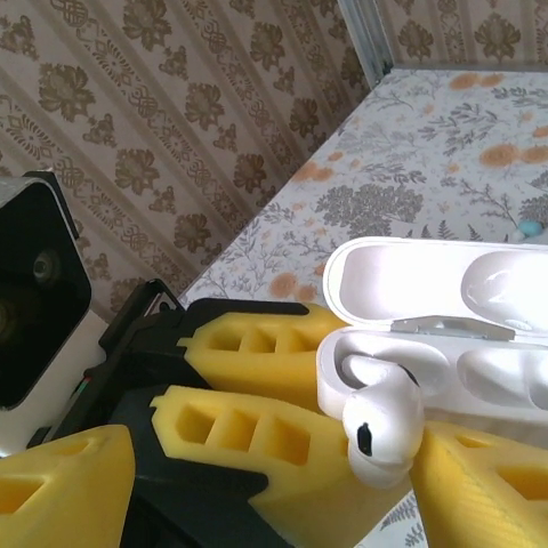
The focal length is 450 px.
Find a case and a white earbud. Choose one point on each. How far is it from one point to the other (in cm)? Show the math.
Case: at (474, 314), depth ≈ 9.9 cm
White earbud: at (383, 417), depth ≈ 7.9 cm
Gap in the image plane ≈ 3.1 cm
Depth gap = 9.9 - 7.9 = 2.0 cm
Total distance = sqrt(gap in the image plane^2 + depth gap^2) = sqrt(3.1^2 + 2.0^2) = 3.7 cm
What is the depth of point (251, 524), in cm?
9.8
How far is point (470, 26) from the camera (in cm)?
65.6
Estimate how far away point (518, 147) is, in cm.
52.7
